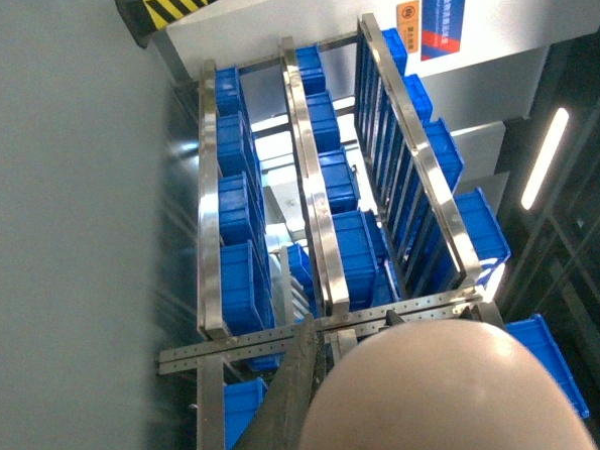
Q1. Please report the distance between the lens and the spot at pixel 497,435. Tell me briefly.
A1. I'd say 6.6 cm.

Q2. Let me know the depth of the spot at pixel 507,407. Tell me briefly.
A2. Maybe 6.8 cm.

Q3. Ranking the spot at pixel 464,342 and the spot at pixel 324,251 by distance from the camera, which comes out farther? Tell me briefly.
A3. That would be the spot at pixel 324,251.

Q4. Estimate the distance between the camera and the spot at pixel 486,209. Tell me briefly.
A4. It's about 173.6 cm away.

Q5. Please tell me the depth of the spot at pixel 421,176 as seen from the camera. Tell me briefly.
A5. Approximately 185.2 cm.

